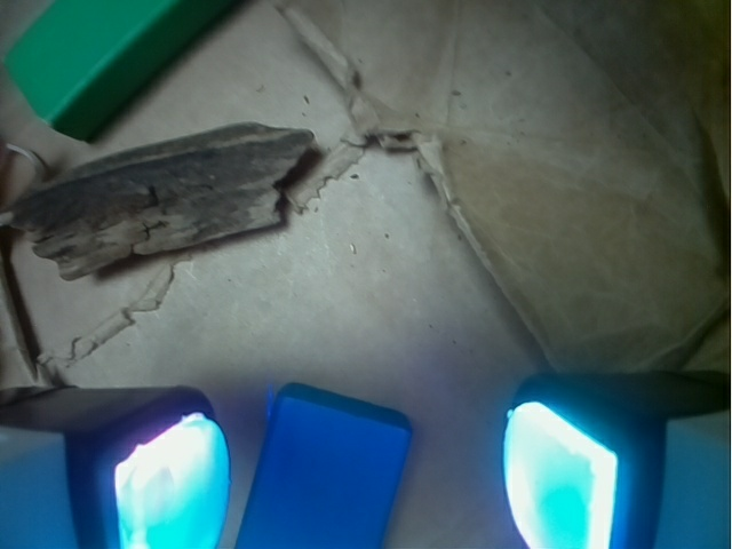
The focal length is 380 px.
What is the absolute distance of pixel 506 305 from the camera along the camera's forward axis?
8.8cm

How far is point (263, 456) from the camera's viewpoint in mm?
76

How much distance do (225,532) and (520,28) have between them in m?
0.143

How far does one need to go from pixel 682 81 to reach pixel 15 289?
0.571 ft

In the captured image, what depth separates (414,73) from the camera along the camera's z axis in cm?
8.6

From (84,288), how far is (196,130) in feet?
0.162

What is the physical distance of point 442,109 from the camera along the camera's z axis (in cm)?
8.8

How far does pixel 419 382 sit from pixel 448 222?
0.126 feet

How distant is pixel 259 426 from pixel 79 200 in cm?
6.4

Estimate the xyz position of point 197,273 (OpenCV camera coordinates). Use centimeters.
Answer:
(-3.7, -0.1, 9.3)

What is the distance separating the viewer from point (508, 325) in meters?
0.088

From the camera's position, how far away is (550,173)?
8.4 cm

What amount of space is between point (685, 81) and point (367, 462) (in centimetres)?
11.1

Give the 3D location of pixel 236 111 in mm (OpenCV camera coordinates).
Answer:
(-28, -42, 93)

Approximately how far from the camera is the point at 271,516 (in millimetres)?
76

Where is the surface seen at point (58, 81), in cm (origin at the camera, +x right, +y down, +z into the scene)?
(-6.7, -4.6, 8.1)

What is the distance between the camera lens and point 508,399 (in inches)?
3.41

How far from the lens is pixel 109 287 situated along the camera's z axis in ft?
0.305
